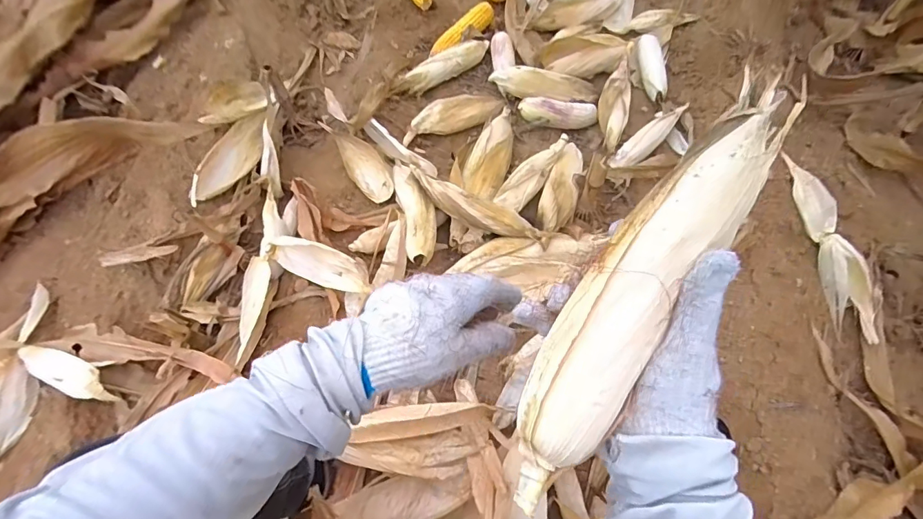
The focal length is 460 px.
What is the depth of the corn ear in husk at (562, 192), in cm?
92.1
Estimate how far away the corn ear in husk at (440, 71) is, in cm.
109.0
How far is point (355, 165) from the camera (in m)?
0.971
